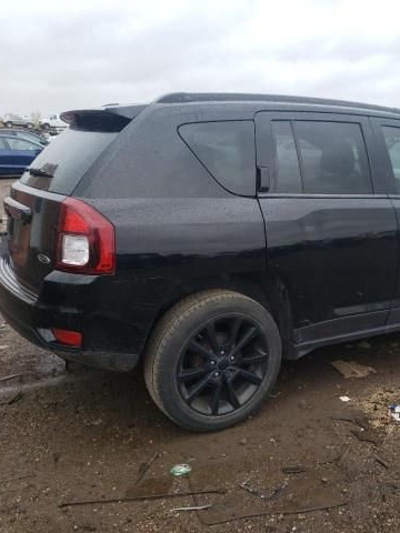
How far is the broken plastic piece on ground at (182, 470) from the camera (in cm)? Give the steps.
Endpoints: (170, 471), (191, 468)
True size ≈ 11.4 cm
Size in pixels = √((191 - 170)² + (471 - 468)²) = 21 px
Focal length ≈ 560 px
Depth = focal length · true size / size in pixels = 560 · 11.4 / 21 = 304.0 cm
